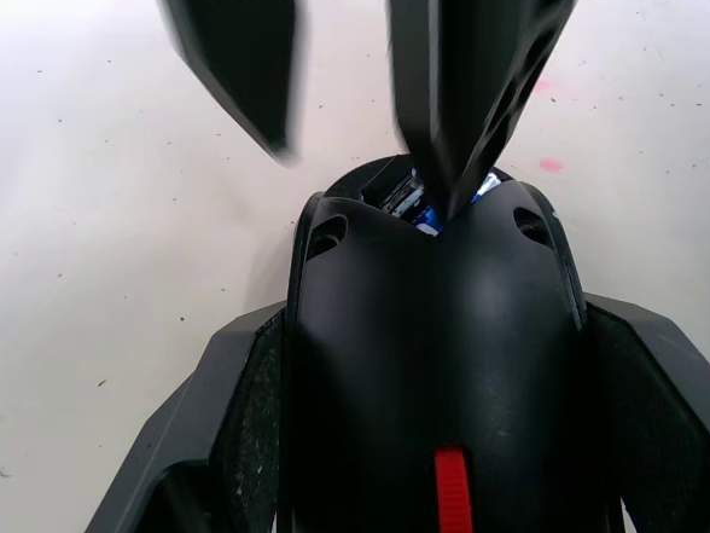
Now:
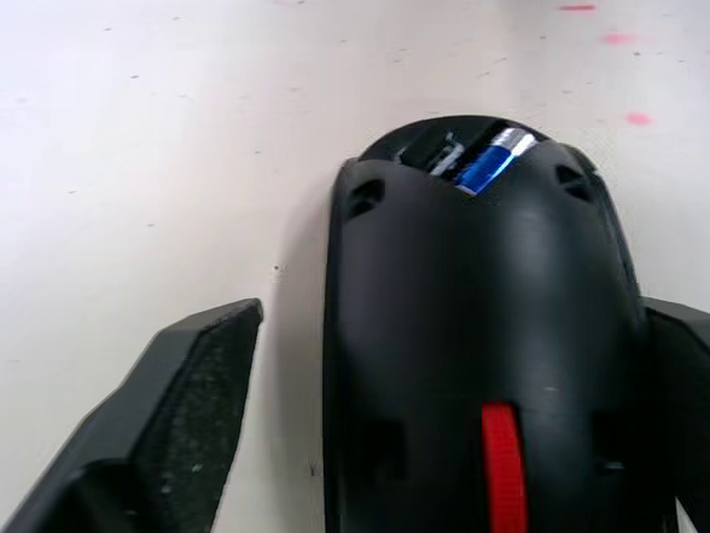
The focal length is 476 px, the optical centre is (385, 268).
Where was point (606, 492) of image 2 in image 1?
on the gripper
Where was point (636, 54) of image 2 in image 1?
[553, 101]
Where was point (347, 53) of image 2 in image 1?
hidden
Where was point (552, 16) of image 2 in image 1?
hidden
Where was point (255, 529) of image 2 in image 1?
out of view
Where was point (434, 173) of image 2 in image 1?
moved
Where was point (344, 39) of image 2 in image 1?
hidden
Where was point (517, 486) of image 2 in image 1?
on the gripper
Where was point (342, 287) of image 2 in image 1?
on the gripper
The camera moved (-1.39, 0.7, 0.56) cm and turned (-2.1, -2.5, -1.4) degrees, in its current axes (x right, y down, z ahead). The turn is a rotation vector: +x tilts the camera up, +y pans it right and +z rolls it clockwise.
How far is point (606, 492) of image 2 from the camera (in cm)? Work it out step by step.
Same point in image 1: it moves with the camera, so can't triangulate
Estimated depth ≈ 7.2 cm
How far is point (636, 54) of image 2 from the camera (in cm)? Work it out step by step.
Same point in image 1: (553, 101)
Lens distortion: small
Without the rotation = (553, 101) rotated by (2.1, 2.5, 1.4) degrees = (584, 83)
Shift in x = 584 − 636 = -52 px
Pixels from centre = 584 − 385 = 199 px
Depth = (focal length × move right − pixels from centre × move ahead) ÷ shift = (476 × (-1.39) − 199 × 0.56) ÷ (-52) = (-661.64 − 111.44) ÷ (-52) = -773.08 ÷ (-52) = 14.9 cm
